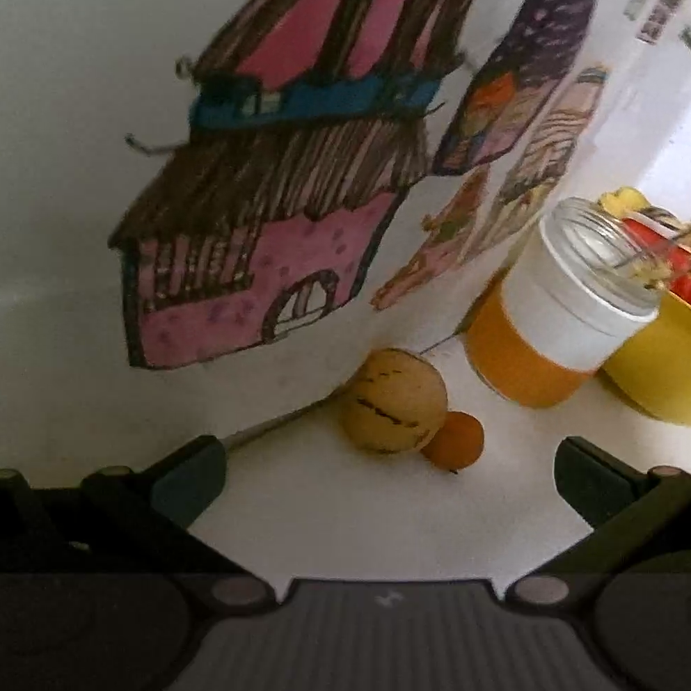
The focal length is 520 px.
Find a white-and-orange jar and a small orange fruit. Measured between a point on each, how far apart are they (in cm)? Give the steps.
White-and-orange jar: at (560, 314), depth ≈ 25.9 cm
Small orange fruit: at (457, 440), depth ≈ 23.7 cm
Offset across the image ≈ 8.3 cm
Depth offset = 25.9 - 23.7 = 2.2 cm
Total distance = sqrt(offset across the image^2 + depth offset^2) = sqrt(8.3^2 + 2.2^2) = 8.6 cm
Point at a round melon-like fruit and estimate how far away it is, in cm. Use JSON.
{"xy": [394, 402], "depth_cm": 21.2}
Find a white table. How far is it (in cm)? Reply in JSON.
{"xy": [456, 522], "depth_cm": 22.7}
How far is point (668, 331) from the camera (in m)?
0.29
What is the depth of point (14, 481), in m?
0.08
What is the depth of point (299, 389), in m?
0.18
